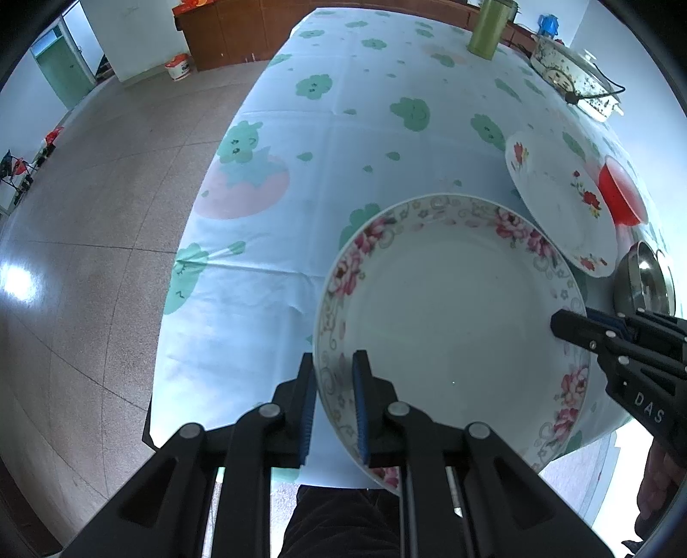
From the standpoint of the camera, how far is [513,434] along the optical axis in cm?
11.7

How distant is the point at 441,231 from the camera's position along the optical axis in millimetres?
152

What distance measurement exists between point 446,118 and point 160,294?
1.25 metres

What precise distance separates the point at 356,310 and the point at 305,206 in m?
0.10

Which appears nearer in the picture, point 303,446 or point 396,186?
point 303,446

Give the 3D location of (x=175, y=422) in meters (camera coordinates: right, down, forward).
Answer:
(-0.117, 0.094, 0.148)

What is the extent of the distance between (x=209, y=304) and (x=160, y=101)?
267.4cm

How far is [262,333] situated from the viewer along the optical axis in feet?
0.55

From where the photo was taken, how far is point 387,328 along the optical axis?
0.469ft

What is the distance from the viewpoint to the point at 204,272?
0.18m

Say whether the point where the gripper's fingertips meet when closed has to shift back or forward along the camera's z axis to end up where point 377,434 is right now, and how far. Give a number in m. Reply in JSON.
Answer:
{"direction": "back", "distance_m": 0.060}

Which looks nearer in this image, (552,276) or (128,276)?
(552,276)

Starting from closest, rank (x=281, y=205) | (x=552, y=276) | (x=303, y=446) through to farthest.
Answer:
1. (x=303, y=446)
2. (x=552, y=276)
3. (x=281, y=205)

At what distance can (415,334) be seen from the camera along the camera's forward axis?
0.14 m

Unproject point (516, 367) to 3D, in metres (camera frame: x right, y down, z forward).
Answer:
(0.116, 0.047, 0.135)

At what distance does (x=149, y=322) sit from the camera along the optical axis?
996 millimetres

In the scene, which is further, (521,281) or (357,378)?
(521,281)

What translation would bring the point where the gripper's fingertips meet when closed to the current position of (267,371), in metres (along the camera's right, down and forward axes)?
(-0.044, 0.016, 0.029)

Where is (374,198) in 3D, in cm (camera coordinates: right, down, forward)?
(3.0, -7.4, 19.5)

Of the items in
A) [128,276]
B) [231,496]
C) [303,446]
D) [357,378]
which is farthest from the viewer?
[128,276]

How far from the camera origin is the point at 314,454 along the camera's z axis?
0.14 metres

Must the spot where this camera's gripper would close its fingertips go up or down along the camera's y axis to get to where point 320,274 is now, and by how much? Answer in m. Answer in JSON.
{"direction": "up", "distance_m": 0.048}

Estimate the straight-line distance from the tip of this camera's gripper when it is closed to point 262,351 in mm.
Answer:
58

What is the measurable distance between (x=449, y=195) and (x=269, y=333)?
0.468ft

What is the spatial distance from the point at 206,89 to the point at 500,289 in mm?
2456

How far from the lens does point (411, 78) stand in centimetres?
25.4

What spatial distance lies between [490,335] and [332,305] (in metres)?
0.10
